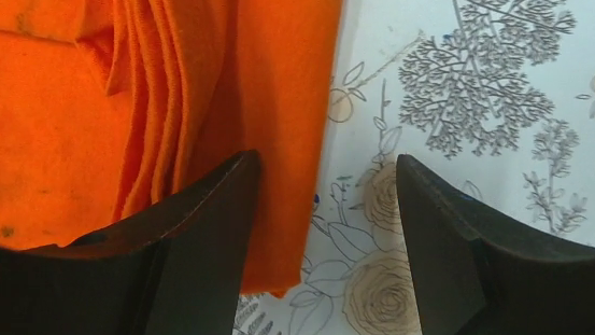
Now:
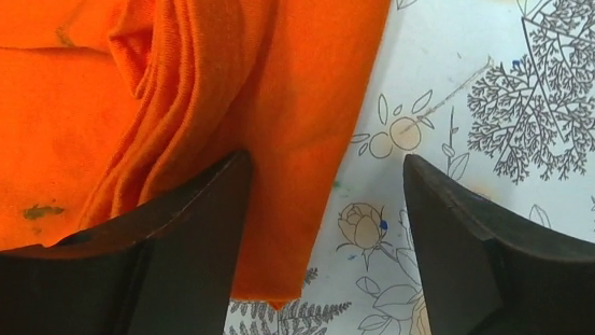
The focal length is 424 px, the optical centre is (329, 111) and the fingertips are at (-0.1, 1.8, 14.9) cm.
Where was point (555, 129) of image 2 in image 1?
[487, 105]
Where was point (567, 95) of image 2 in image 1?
[498, 70]
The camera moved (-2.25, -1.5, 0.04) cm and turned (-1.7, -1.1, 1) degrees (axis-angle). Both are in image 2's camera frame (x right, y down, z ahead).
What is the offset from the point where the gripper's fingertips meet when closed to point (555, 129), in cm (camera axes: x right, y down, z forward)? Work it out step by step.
Same point in image 1: (487, 105)
Lens distortion: small
Corrected for the turn = (487, 105) rotated by (1.7, 1.1, -1) degrees = (496, 89)
Shift in x = 496 - 555 = -59 px
Pixels from centre = 496 - 329 = 167 px
Depth = (focal length * move right - pixels from centre * move ahead) / shift = (424 * (-2.25) - 167 * 0.04) / (-59) = (-954 - 6.68) / (-59) = -960.68 / (-59) = 16.3 cm
Right of the camera = (x - centre x) * depth / focal length = (555 - 329) * 16.3 / 424 = 8.7 cm
Down from the camera = (y - centre y) * depth / focal length = (129 - 111) * 16.3 / 424 = 0.7 cm
From the fingertips = (right, down, depth) - fingertips = (8.7, 0.7, 16.3) - (-0.1, 1.8, 14.9) = (8.8, -1.1, 1.4) cm
Between the fingers? no
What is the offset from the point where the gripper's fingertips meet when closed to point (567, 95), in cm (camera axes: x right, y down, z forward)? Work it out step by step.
Same point in image 1: (498, 70)
Lens distortion: small
Corrected for the turn = (498, 70) rotated by (1.7, 1.1, -1) degrees = (507, 54)
Shift in x = 507 - 567 = -60 px
Pixels from centre = 507 - 329 = 178 px
Depth = (focal length * move right - pixels from centre * move ahead) / shift = (424 * (-2.25) - 178 * 0.04) / (-60) = (-954 - 7.12) / (-60) = -961.12 / (-60) = 16.0 cm
Right of the camera = (x - centre x) * depth / focal length = (567 - 329) * 16.0 / 424 = 9.0 cm
Down from the camera = (y - centre y) * depth / focal length = (95 - 111) * 16.0 / 424 = -0.6 cm
From the fingertips = (right, down, depth) - fingertips = (9.0, -0.6, 16.0) - (-0.1, 1.8, 14.9) = (9.1, -2.4, 1.1) cm
Between the fingers? no
